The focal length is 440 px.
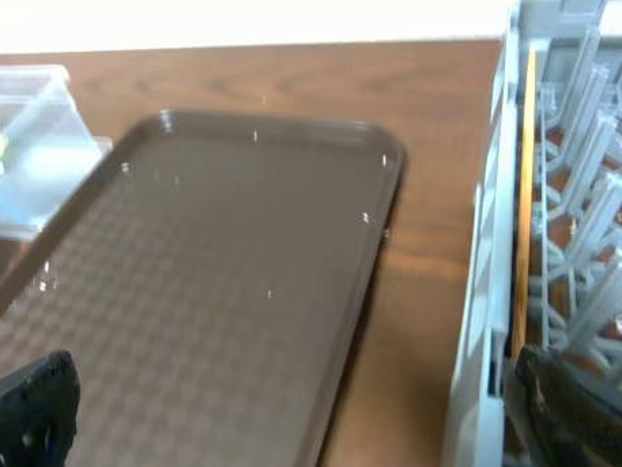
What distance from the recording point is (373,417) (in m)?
0.267

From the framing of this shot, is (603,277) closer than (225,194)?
Yes

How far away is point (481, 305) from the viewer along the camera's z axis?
0.209m

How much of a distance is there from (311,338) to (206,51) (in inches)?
18.35

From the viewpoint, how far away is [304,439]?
0.262 m

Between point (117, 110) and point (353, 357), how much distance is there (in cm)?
43.0

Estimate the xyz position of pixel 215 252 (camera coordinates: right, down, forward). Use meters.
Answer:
(-0.079, 0.016, 0.364)

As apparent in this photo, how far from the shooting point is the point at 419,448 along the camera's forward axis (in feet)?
0.832

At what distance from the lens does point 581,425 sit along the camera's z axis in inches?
3.03

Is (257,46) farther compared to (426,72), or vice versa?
(257,46)

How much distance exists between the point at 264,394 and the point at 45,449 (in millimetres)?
210

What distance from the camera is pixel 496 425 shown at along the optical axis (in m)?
0.164

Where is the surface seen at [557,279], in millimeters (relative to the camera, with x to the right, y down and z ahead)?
(160, 30, 295)

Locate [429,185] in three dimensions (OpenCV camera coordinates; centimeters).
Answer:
(10.1, -4.1, 38.3)

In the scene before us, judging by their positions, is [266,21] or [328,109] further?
[266,21]

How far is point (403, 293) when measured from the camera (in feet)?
1.046

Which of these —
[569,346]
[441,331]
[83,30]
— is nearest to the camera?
[569,346]

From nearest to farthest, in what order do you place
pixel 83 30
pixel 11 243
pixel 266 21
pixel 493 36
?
pixel 11 243, pixel 493 36, pixel 266 21, pixel 83 30

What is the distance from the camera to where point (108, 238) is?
0.391m

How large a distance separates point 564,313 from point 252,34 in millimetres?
505

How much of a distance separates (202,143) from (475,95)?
0.287 m

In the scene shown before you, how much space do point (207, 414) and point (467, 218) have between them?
0.789ft

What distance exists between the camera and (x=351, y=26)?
0.550 meters
